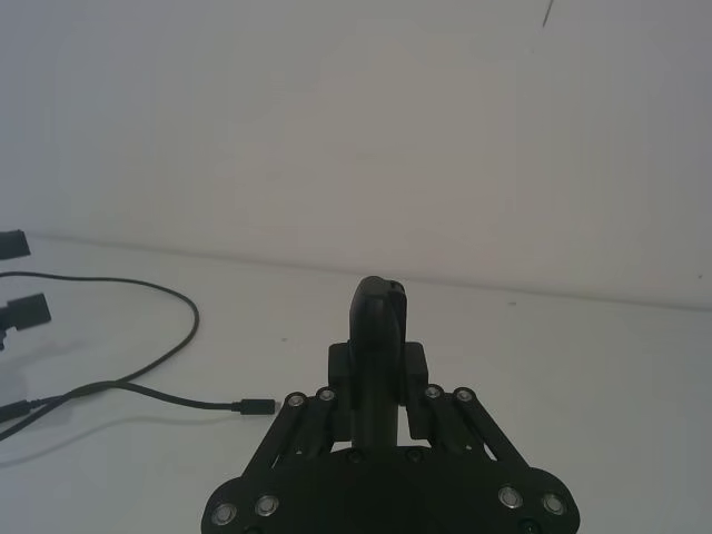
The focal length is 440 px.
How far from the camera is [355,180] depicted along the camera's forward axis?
565 millimetres

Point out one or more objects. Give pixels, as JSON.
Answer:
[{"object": "data cable", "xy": [167, 396]}]

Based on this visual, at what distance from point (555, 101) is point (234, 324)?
1.390 ft

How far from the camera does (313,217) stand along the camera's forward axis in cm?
60.1

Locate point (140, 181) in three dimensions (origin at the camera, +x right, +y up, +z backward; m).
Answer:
(-0.317, 0.127, -0.646)

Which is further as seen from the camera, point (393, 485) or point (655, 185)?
point (655, 185)

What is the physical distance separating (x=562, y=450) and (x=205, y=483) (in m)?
0.27

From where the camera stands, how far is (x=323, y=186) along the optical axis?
0.58 m

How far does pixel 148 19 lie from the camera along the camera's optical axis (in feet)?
1.74

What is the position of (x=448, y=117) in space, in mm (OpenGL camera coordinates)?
(109, 172, -502)

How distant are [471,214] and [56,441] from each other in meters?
0.48

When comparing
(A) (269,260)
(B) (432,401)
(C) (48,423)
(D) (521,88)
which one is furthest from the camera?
(A) (269,260)

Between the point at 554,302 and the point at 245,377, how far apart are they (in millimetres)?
374

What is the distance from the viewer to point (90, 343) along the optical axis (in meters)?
0.45

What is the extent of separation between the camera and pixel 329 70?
19.99 inches

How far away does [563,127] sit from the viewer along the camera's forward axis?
0.48 m

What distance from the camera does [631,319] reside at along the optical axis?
1.628 feet

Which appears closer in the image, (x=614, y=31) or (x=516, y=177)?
(x=614, y=31)
